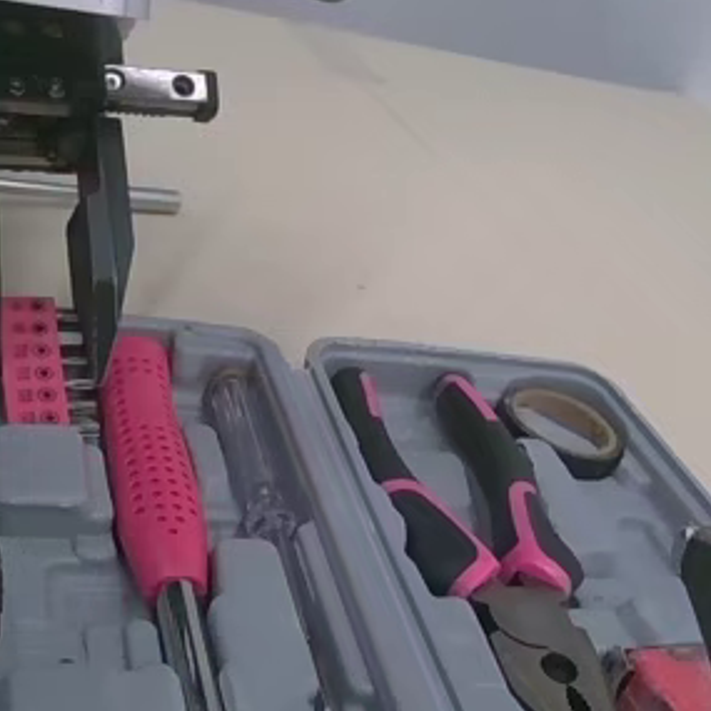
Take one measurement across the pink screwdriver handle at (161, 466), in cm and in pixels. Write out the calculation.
True size ≈ 2.1 cm
Edge pixels: (110, 474), (191, 462)
Size in pixels = sqrt((191 - 110)^2 + (474 - 462)^2) = 82 px
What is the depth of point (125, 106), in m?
0.273
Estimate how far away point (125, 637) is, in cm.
21.0
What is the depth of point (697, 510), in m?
0.300
